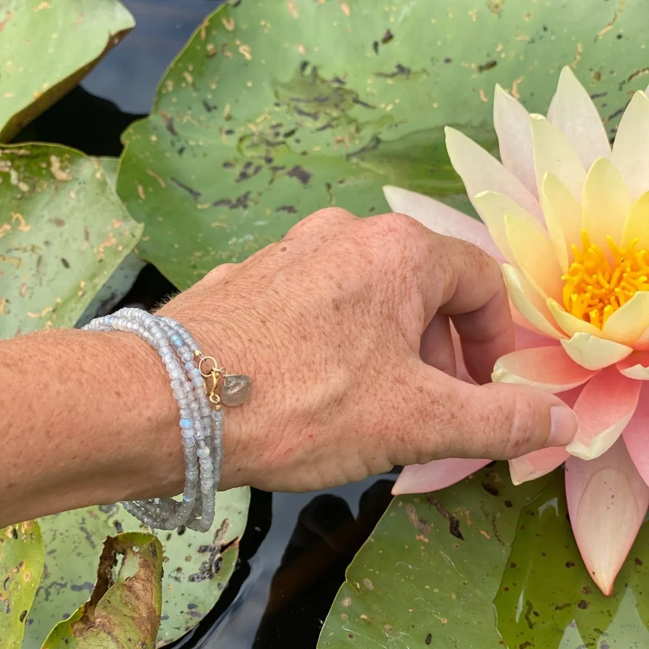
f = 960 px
In the real world, how long is the gold clasp located at <211, 375>?
Answer: 1.9 centimetres
narrower than 2 centimetres, the gold clasp located at <211, 375>? Yes or no?
Answer: yes
